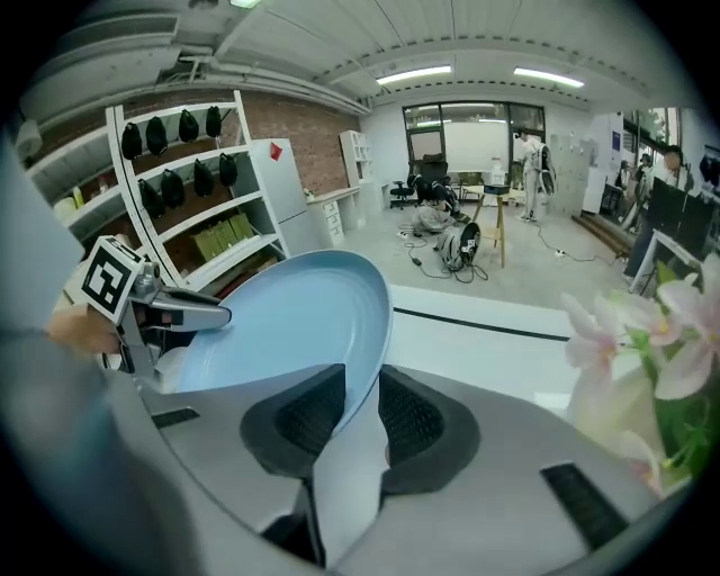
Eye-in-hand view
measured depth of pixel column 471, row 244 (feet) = 5
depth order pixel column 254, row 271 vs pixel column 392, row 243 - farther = pixel column 392, row 243
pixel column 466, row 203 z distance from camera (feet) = 12
